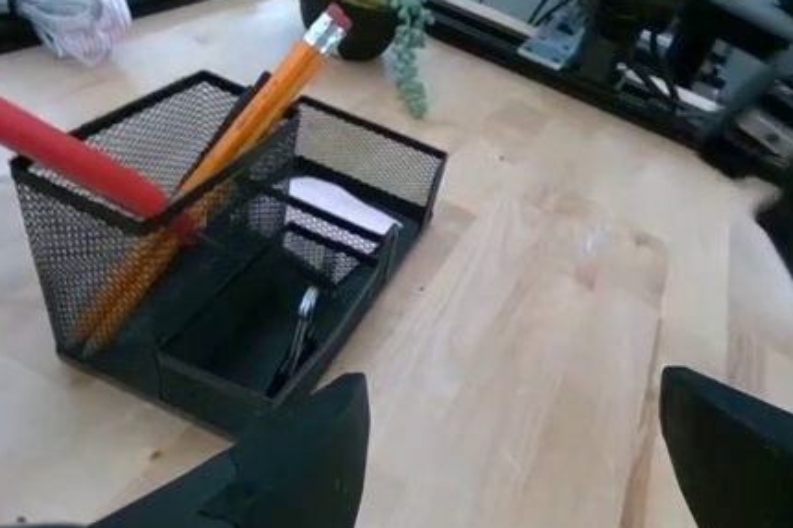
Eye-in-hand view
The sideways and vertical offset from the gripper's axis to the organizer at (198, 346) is 13 centimetres left and 6 centimetres down.
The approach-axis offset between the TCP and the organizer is 15 centimetres.
